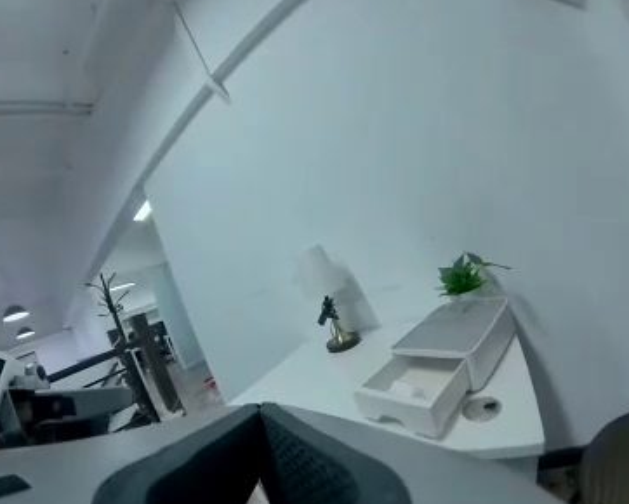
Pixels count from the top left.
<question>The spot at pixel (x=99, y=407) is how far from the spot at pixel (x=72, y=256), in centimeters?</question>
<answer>458.8 cm</answer>
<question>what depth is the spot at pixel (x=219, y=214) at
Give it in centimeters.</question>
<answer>135.6 cm</answer>
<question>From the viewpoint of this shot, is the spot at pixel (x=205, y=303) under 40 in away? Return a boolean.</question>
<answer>False</answer>
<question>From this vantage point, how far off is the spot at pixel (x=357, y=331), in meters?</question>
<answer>1.062 m</answer>
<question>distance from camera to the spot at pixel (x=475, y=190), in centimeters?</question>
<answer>79.4 cm</answer>
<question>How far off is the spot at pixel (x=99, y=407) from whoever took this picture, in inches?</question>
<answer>6.9 in</answer>
